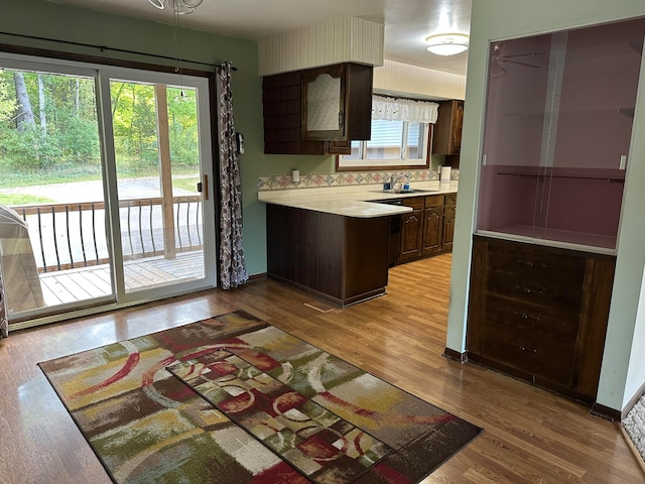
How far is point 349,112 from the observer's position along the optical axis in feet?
13.3

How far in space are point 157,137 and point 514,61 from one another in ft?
10.1

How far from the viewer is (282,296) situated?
447 cm

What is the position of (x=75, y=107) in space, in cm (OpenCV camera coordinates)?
(-206, -112, 367)

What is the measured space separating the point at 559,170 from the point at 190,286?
3.50 metres

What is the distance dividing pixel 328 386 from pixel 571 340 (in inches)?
58.3

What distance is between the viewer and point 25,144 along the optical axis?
3.49 m

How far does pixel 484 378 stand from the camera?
292 centimetres

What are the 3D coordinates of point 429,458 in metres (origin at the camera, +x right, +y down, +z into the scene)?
(0.52, 1.04, 2.13)

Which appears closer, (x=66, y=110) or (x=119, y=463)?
(x=119, y=463)

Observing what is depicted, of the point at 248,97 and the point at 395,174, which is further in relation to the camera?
the point at 395,174

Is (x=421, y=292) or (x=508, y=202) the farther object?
(x=421, y=292)

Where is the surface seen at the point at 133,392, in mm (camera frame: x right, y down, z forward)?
(-1130, 901, 2645)

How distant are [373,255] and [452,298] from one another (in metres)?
1.31

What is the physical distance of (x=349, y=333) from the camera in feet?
11.8

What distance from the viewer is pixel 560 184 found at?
2965 millimetres

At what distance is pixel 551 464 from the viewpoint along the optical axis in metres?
2.11

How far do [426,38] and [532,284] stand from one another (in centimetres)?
285

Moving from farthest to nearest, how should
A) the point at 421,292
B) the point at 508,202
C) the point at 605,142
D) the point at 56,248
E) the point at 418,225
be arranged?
the point at 418,225
the point at 421,292
the point at 56,248
the point at 508,202
the point at 605,142

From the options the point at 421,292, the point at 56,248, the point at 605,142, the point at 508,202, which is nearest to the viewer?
the point at 605,142

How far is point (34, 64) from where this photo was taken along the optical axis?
3.41m

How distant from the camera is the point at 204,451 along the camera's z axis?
214 centimetres

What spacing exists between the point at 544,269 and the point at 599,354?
55 cm
